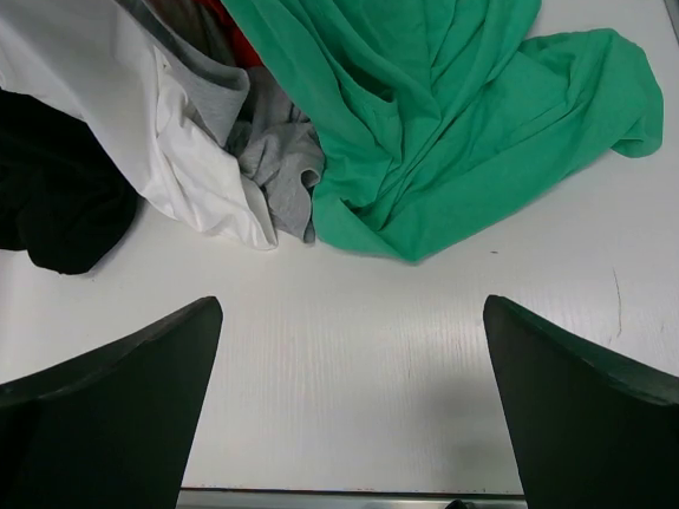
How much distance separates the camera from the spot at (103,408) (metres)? approx. 0.084 metres
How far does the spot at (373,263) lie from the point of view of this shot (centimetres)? approx. 40.6 centimetres
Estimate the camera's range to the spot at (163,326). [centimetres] approx. 11.6 centimetres
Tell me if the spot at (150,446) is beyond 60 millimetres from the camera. yes
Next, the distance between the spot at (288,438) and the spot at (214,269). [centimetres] approx. 17.4 centimetres
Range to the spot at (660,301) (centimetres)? approx. 33.0 centimetres
